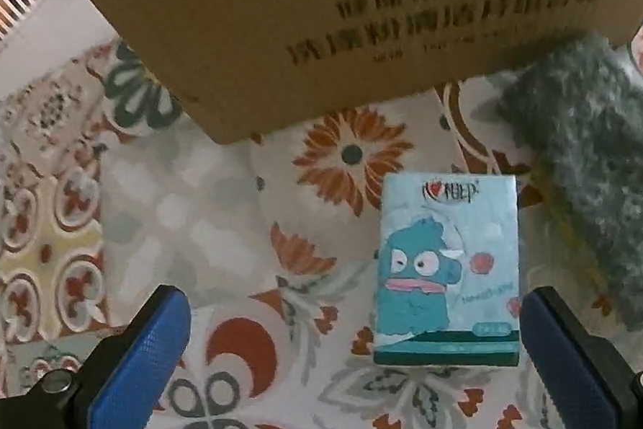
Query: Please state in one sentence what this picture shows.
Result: The picture shows a light-blue pack with a cartoon character on it, lying on a colourful patterned surface between the two jaws of a gripper.
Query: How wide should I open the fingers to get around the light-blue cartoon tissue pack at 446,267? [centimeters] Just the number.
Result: 5.2
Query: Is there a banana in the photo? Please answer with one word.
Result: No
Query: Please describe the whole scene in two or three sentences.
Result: A light-blue pack printed with a cartoon character lies on a surface covered in floral and geometric patterns. A brown cardboard box with printed characters stands at the top, and a fuzzy grey-green item lies at the right. Two dark gripper jaws with blue surfaces reach in from the lower left and lower right.
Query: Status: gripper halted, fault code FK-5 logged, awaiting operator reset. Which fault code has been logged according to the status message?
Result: The logged fault code is FK-5.
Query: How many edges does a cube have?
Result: A cube has twelve edges.
